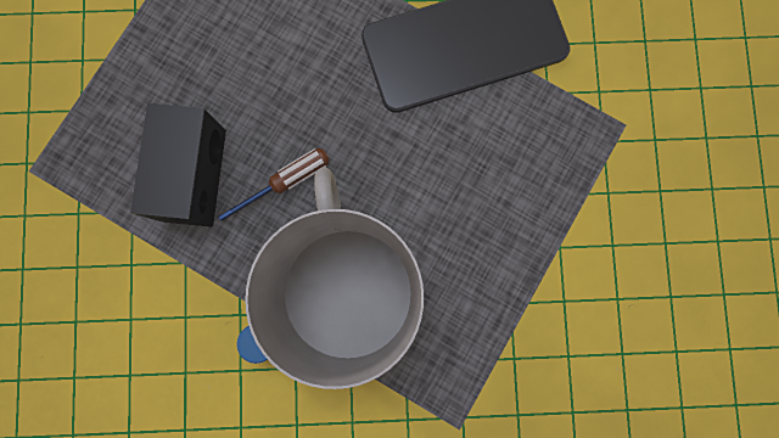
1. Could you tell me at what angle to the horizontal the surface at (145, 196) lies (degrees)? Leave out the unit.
0
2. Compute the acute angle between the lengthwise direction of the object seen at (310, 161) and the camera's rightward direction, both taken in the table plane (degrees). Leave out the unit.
32
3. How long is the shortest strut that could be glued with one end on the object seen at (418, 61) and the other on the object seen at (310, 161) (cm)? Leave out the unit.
5.7
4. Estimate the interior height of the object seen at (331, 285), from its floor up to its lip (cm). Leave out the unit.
10.8
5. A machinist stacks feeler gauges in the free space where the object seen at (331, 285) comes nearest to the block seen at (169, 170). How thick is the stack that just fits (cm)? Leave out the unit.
6.5
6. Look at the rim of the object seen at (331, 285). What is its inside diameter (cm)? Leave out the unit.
9.2
